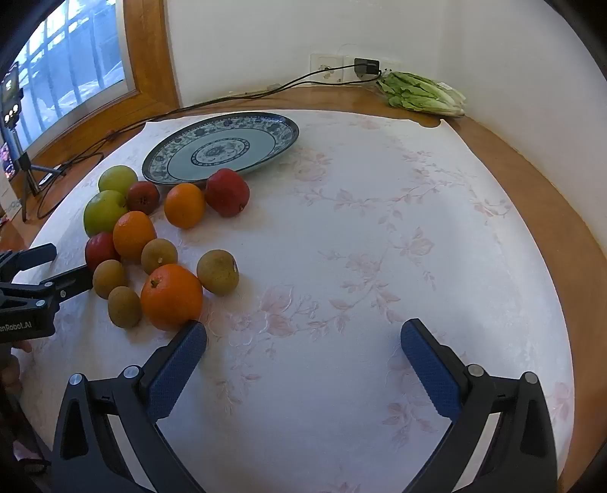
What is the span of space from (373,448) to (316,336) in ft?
0.213

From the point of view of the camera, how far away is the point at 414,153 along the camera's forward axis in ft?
0.763

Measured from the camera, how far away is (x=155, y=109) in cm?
39.5

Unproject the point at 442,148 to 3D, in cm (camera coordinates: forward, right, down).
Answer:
(24.7, 18.2, -14.2)

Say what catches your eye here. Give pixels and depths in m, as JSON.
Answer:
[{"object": "white floral tablecloth", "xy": [379, 235], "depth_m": 0.155}]

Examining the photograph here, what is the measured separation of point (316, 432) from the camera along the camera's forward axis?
0.083m

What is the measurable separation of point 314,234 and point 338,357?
8.2cm

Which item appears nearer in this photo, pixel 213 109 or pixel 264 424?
pixel 264 424

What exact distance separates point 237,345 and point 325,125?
0.289m

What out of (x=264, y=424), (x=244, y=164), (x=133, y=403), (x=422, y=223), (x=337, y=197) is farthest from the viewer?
(x=244, y=164)

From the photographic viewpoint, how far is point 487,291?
12.0cm

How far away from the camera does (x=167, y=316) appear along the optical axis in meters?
0.096

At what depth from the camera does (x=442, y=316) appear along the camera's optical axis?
115 mm

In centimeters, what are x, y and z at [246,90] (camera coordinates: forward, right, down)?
(45.9, -14.3, -40.6)

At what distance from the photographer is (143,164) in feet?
0.643

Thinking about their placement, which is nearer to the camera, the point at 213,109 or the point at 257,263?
the point at 257,263

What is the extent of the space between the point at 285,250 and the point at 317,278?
1.14 inches

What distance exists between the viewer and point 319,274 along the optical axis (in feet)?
0.447
